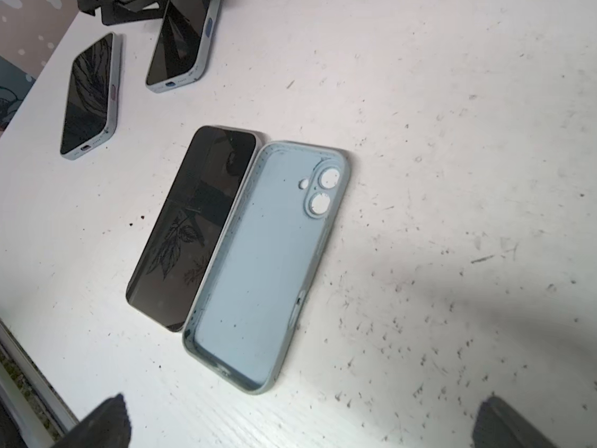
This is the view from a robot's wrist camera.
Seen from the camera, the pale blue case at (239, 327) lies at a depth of 23 centimeters.
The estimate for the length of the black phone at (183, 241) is 15 centimeters.
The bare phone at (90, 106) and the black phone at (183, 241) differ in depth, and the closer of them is the black phone.
